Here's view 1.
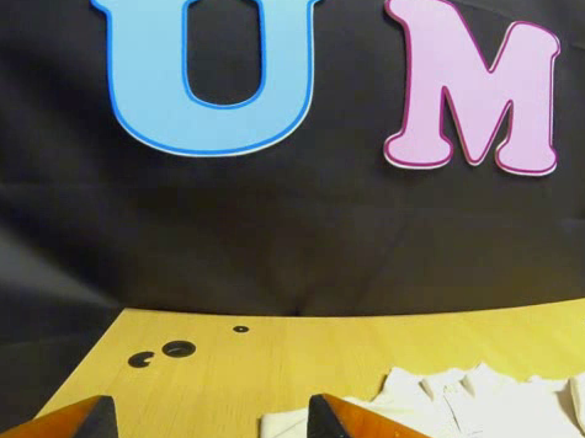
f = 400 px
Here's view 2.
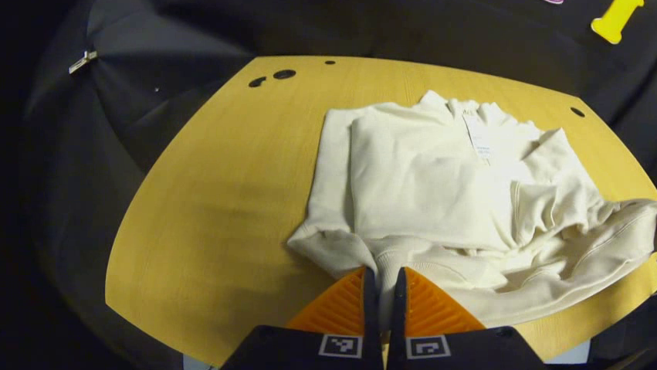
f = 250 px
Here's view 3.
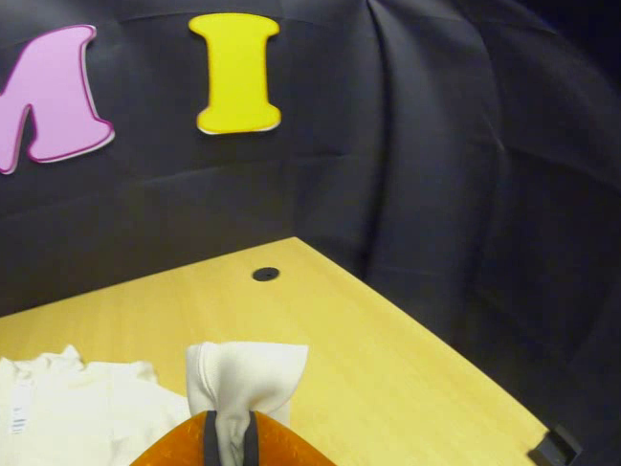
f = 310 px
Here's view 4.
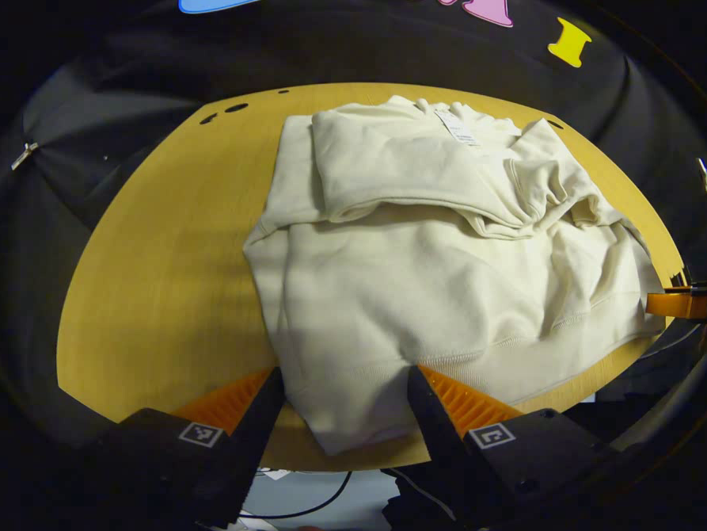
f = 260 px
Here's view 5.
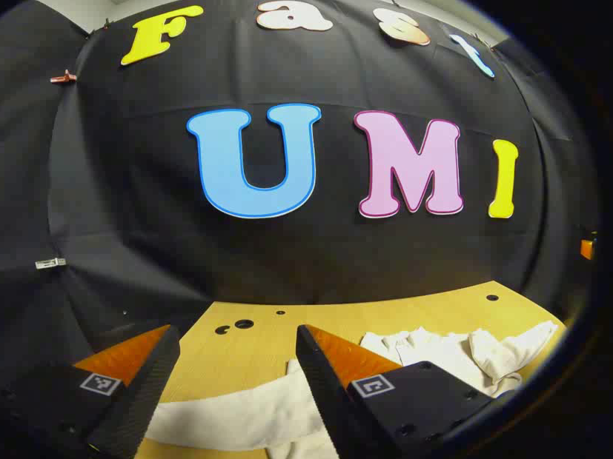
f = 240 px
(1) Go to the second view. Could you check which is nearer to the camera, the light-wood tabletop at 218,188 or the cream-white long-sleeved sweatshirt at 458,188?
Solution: The cream-white long-sleeved sweatshirt
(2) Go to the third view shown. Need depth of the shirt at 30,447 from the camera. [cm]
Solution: 14.8 centimetres
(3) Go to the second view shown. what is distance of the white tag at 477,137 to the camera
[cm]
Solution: 35.6 centimetres
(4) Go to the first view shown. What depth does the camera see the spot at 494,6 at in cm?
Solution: 49.9 centimetres
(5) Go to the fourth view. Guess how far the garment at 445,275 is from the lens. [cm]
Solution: 16.9 centimetres
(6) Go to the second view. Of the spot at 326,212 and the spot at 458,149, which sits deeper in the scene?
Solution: The spot at 458,149
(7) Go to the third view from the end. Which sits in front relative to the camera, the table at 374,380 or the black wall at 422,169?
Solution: The table
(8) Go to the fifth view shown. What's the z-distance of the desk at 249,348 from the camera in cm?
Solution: 48.7 centimetres
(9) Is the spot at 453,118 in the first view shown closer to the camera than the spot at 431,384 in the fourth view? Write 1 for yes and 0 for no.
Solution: 0
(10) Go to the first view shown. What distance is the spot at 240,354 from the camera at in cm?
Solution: 58.0 centimetres
